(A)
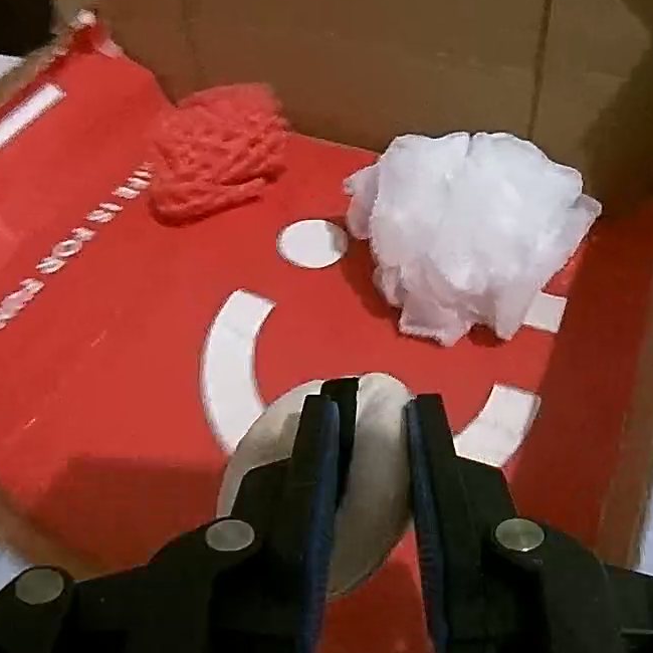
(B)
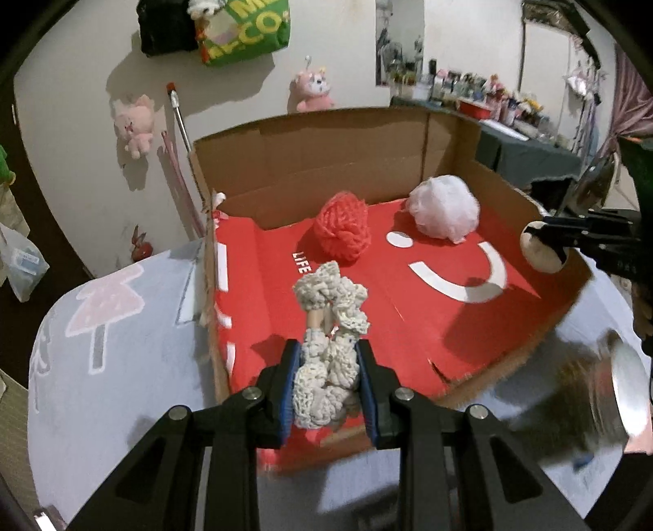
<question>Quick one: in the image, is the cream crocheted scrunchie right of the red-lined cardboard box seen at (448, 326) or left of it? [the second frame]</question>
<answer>Left</answer>
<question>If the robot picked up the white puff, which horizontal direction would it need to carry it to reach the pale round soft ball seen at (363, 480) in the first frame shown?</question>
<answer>Left</answer>
